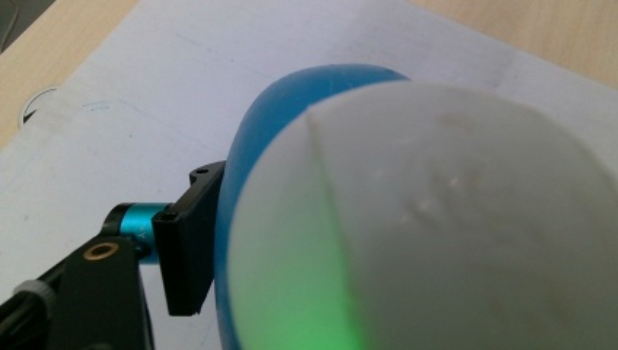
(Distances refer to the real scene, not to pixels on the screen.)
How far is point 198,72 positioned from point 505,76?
0.24 meters

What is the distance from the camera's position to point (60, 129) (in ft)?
0.78

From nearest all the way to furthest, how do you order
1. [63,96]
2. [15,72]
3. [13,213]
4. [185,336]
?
[185,336] → [13,213] → [63,96] → [15,72]

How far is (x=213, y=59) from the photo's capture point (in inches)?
9.93

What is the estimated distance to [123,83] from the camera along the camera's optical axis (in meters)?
0.25

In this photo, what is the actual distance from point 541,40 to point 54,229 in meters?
0.41

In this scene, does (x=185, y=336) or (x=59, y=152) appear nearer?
(x=185, y=336)

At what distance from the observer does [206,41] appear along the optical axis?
25.7 centimetres

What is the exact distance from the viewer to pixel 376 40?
0.26 meters

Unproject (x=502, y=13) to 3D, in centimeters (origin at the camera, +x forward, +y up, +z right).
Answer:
(28.2, 14.5, 17.3)

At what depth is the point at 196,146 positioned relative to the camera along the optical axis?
23.1cm

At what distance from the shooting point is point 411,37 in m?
0.26

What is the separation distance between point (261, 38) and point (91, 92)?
14.0 centimetres

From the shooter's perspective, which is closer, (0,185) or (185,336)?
(185,336)

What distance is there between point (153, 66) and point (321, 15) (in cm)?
14.3

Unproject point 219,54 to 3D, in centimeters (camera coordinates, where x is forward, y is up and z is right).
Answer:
(25.3, 9.7, -7.2)

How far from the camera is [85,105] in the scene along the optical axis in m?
0.24

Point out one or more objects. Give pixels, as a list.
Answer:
- blue bottle (248,139)
